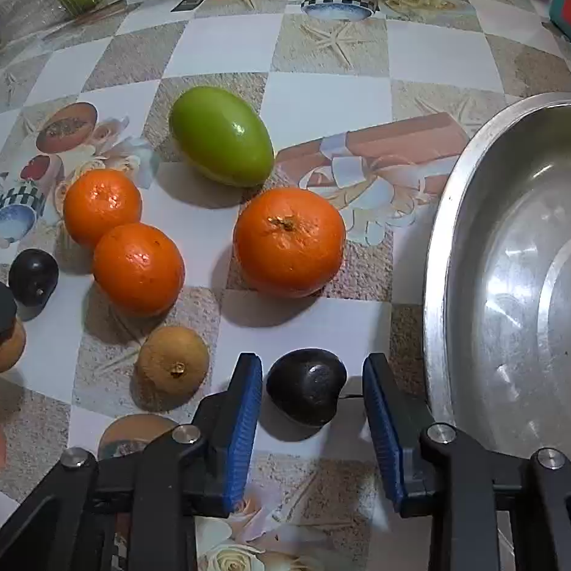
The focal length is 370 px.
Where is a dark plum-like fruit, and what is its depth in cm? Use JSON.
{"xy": [307, 386], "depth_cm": 11.6}
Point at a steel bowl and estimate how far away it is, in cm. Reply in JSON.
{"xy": [457, 240], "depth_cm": 11.8}
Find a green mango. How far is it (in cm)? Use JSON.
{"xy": [222, 145], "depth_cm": 13.9}
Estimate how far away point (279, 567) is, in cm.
10.8
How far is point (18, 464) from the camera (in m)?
0.122
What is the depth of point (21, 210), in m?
0.171
